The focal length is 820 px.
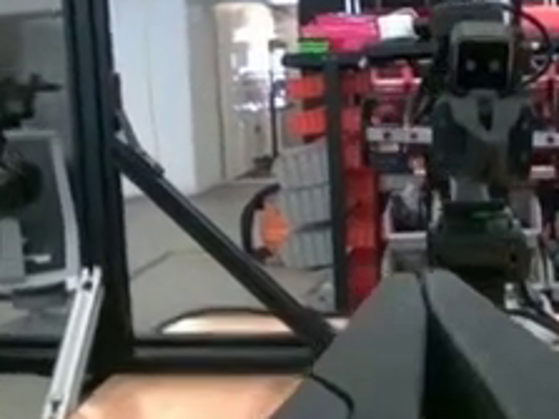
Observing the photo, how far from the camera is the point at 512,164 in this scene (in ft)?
1.870

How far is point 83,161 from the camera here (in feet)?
2.578

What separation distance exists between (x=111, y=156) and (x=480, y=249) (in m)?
0.358

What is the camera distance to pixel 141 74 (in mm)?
4958

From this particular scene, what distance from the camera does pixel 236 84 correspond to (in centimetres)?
496.6

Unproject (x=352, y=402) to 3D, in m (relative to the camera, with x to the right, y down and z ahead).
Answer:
(0.006, 0.016, 0.068)

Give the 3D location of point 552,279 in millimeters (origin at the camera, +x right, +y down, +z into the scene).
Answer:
(787, 201, 2288)

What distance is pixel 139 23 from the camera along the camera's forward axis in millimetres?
4961

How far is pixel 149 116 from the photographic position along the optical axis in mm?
4952

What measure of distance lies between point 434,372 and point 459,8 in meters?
0.597

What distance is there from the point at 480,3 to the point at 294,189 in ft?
7.176

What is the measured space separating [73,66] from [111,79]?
36 millimetres

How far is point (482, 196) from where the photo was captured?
2.388 ft

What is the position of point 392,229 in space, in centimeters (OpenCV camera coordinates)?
(35.7, 6.1, 253.4)

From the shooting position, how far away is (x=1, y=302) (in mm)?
3276

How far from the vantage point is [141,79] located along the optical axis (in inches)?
195.18
